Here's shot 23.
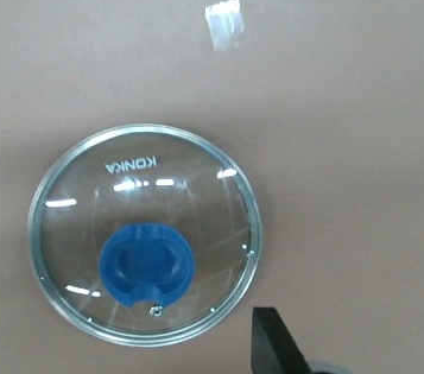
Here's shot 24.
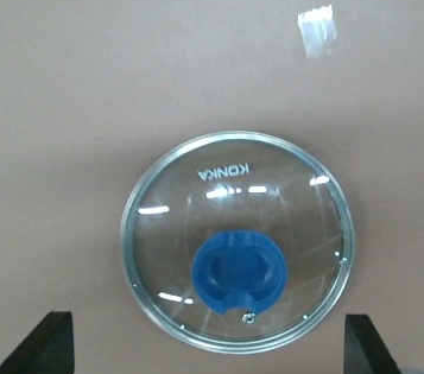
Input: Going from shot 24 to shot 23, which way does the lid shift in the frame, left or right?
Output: Left.
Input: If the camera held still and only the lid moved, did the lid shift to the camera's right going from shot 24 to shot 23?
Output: No.
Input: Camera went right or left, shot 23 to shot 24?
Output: Left.
